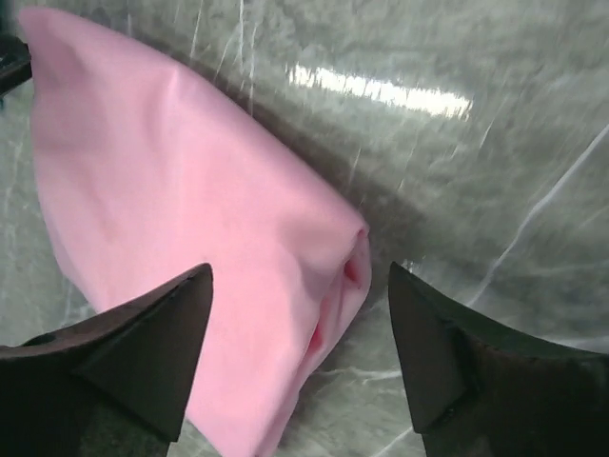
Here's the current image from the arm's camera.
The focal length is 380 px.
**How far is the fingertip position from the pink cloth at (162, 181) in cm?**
11.6

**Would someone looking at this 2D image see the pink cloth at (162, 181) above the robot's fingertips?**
yes

